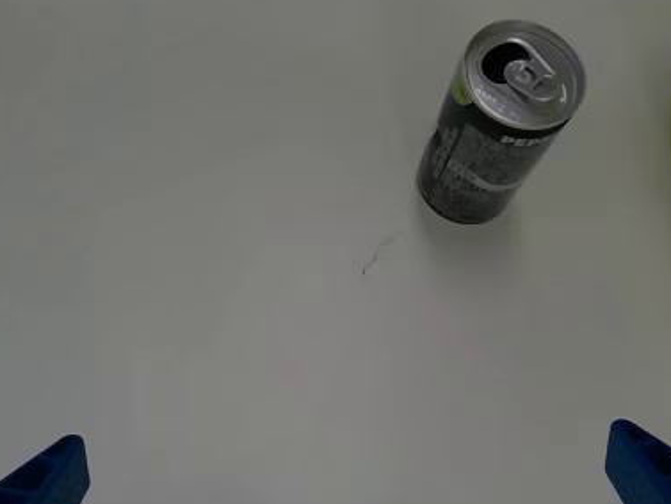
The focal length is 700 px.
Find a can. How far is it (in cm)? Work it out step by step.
Location: (506, 100)
Opposite edges: (446, 98), (546, 148)
Size in the image = √((546 - 446)² + (148 - 98)²) = 112 px
Actual size ≈ 4.7 cm
Distance = focal length · actual size / size in the image = 700 · 4.7 / 112 = 29.4 cm
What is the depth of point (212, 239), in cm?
34.1
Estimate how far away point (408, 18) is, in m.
0.407
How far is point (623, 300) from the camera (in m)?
0.361
